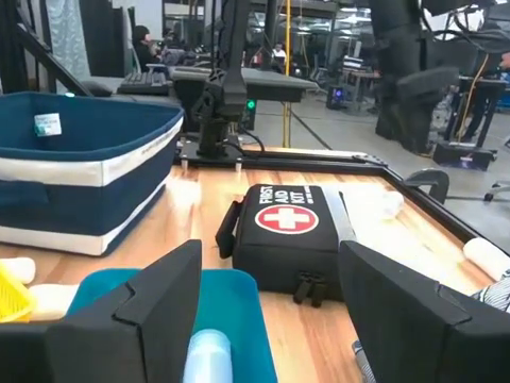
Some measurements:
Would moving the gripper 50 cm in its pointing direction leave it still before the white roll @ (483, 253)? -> Nope.
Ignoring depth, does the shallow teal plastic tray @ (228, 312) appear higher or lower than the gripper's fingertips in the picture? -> Lower.
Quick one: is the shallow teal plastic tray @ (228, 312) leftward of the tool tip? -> Yep.
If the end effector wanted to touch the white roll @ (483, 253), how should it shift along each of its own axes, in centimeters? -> Right 28.5 cm, down 16.1 cm, forward 27.3 cm.
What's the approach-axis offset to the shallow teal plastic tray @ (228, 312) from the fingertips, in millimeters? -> Roughly 130 mm.
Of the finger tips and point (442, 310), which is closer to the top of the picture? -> The finger tips.
